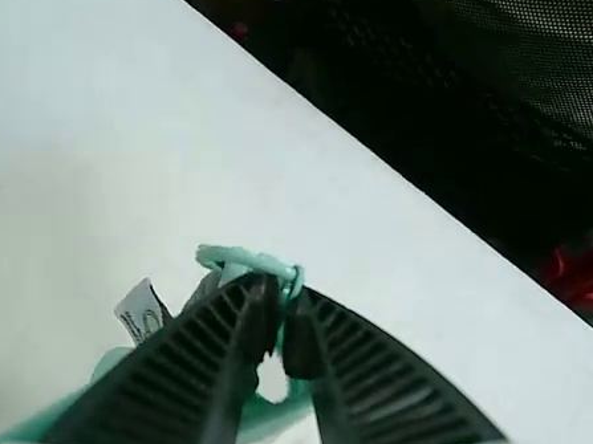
Which is nearer to us in this shot, the spot at <438, 391> or the spot at <147, 147>?

The spot at <438, 391>

How far is it from the spot at <518, 395> over to the spot at <581, 373> (inches)?

2.2 inches

How far back from the lens is the spot at <581, 373> (inches)?

15.4 inches

Estimate depth: the spot at <441, 309>. (in inches)

14.8 inches

Find the distance between the spot at <518, 395> and the camera. (in inches)

14.5 inches

Does the spot at <219, 48> appear closer to the camera than the spot at <24, 78> in this picture?

No

